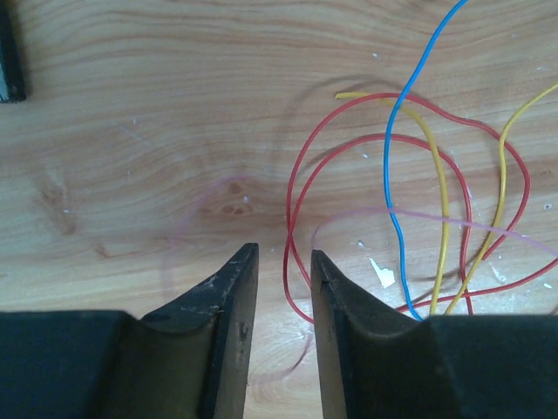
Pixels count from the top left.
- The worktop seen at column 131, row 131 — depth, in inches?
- 6.3 in.
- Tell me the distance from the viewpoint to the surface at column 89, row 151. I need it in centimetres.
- 16.4 cm.
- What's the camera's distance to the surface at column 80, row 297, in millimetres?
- 182 mm.
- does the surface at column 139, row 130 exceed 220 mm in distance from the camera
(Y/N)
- N.
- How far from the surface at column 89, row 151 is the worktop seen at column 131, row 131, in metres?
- 0.024 m.
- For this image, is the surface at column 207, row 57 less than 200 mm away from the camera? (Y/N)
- Y.
